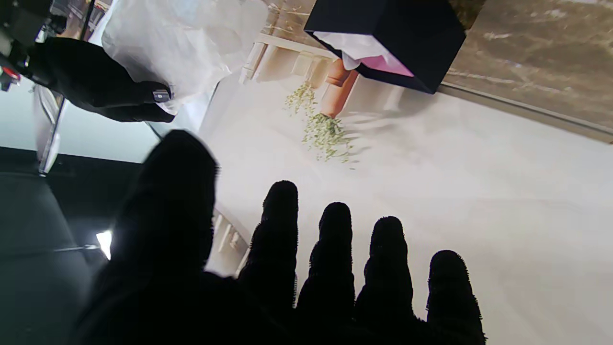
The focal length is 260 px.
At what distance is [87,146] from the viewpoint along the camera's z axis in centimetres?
275.8

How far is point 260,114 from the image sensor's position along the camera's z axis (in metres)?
0.969

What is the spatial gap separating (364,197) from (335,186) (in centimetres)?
9.3

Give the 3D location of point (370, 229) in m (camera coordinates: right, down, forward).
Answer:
(0.148, 0.130, 0.643)

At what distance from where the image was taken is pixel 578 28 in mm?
212

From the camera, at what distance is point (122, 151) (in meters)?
2.985

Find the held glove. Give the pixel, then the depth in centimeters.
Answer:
[187, 43], 26.4 centimeters

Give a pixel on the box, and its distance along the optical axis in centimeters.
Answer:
(388, 43), 24.4 centimeters

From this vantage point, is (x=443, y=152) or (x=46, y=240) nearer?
(x=443, y=152)

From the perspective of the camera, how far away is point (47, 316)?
225.4cm

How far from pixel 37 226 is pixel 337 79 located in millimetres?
3613

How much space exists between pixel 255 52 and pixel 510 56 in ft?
3.132

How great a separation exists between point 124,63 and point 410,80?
1.098 ft

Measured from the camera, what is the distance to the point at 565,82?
11.74 inches

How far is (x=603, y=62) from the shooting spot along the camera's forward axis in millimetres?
235

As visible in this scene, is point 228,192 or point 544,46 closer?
point 544,46

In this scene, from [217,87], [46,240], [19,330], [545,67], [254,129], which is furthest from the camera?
[46,240]

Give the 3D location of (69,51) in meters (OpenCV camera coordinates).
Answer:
(-0.247, -0.128, 0.264)

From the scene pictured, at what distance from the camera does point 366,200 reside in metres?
0.663
